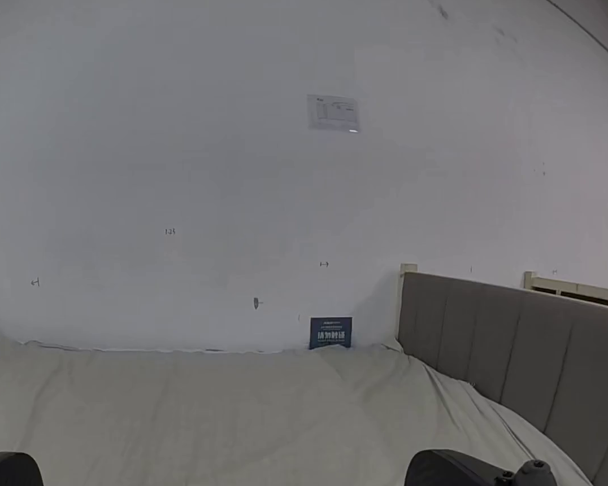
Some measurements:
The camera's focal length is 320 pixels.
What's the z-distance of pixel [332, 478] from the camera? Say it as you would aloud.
Seventeen inches

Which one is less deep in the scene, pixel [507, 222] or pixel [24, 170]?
Pixel [24, 170]

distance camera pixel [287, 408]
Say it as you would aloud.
Twenty-six inches

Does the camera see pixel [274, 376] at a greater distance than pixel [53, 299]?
No

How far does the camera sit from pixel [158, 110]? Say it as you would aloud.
Forty-six inches

